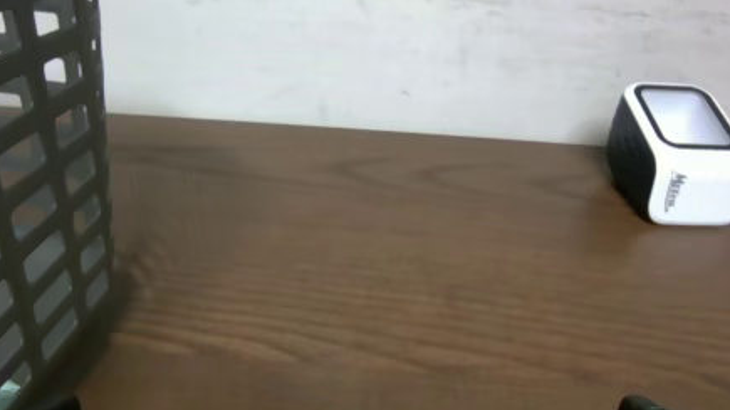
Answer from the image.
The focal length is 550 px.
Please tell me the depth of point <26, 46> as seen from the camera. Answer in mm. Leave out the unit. 207
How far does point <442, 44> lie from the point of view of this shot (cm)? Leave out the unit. 56.6
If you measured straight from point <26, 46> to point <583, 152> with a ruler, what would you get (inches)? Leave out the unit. 20.9
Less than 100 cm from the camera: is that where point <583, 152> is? yes
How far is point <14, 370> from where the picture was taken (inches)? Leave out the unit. 9.7
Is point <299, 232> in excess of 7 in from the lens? yes
